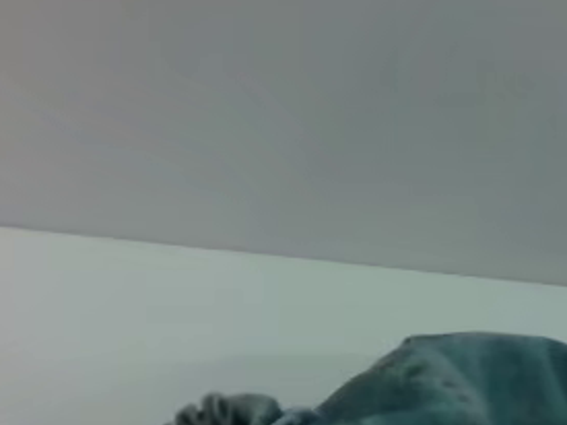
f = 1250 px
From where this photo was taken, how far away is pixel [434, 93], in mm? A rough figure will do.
475
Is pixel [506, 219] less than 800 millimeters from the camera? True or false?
True
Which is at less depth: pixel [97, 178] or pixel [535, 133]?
pixel [97, 178]
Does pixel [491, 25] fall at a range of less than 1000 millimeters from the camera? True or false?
True
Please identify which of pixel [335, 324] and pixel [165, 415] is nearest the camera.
pixel [165, 415]
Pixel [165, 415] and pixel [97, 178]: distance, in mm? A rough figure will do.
96
